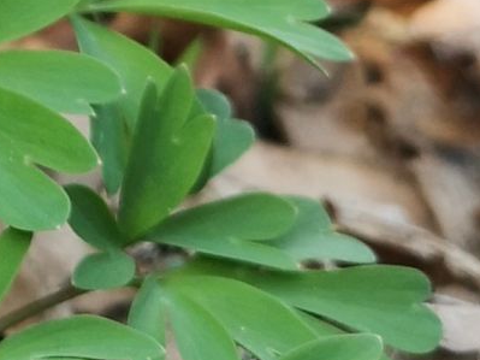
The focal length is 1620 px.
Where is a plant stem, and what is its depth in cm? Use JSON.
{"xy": [22, 314], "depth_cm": 15.7}
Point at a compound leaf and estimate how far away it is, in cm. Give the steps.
Position in the image: (238, 10)
Edges: (96, 3), (349, 51)
Apparent size = √((349 - 96)² + (51 - 3)²) = 258 px
Physical size ≈ 2.6 cm
Distance = focal length × physical size / apparent size = 1620 × 2.6 / 258 = 16.3 cm
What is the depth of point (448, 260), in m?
0.197
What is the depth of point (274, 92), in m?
0.246
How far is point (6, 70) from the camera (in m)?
0.152
